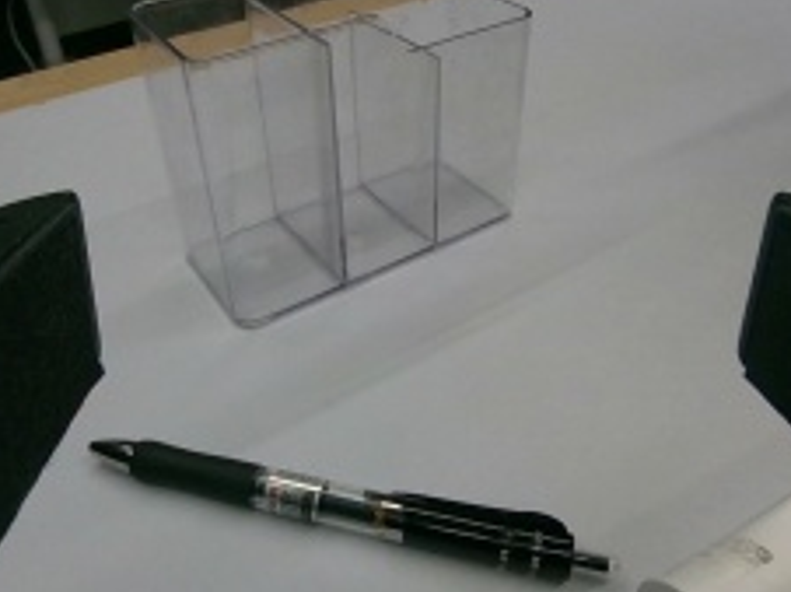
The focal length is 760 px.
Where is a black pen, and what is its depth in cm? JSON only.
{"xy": [519, 541], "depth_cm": 19.6}
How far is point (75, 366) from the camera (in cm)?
8.9
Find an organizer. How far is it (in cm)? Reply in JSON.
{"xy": [337, 64], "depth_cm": 23.7}
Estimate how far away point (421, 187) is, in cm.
28.6
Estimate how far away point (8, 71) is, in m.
1.800
